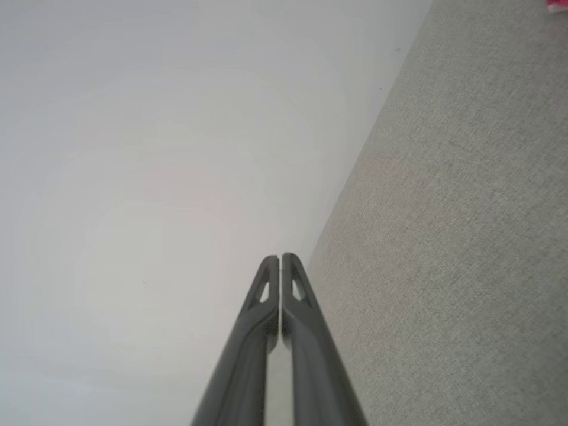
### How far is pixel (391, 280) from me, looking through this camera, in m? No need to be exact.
0.25m

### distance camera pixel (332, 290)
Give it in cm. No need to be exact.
35cm

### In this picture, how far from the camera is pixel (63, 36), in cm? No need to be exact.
40cm

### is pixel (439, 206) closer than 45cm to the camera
yes

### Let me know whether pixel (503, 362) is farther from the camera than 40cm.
no

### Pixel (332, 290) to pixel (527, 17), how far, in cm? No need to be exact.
29cm

